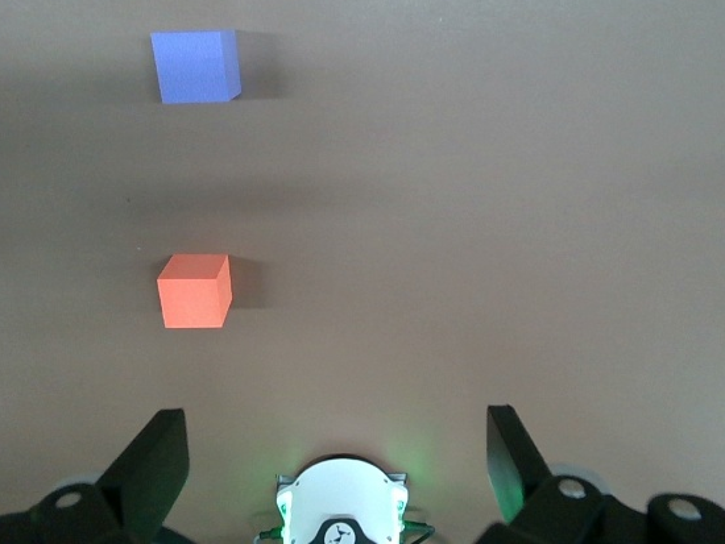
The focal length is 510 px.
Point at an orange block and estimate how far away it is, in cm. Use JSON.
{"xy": [197, 294], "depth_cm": 53.3}
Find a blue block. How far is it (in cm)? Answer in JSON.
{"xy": [197, 62], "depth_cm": 44.2}
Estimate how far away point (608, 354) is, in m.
0.652
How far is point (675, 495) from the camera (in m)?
0.101
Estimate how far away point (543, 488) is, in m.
0.106
